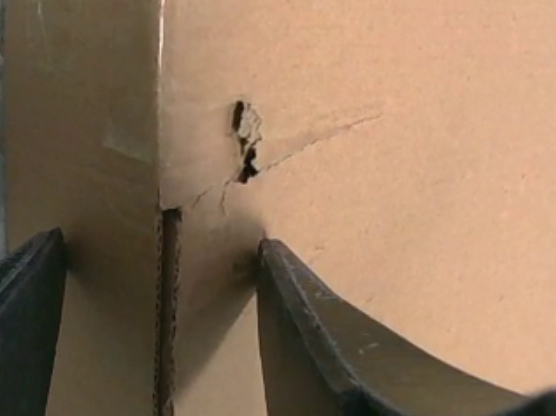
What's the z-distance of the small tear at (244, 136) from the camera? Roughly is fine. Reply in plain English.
About 14 centimeters from the camera.
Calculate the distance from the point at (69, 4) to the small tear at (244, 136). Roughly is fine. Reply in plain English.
About 4 centimeters, straight-line.
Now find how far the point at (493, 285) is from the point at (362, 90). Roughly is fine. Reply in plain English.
Straight line: 11 centimeters.
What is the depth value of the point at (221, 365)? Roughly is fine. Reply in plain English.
Close to 15 centimeters.
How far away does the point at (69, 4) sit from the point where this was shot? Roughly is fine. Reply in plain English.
The depth is 13 centimeters.
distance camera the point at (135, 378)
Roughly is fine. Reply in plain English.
The depth is 14 centimeters.
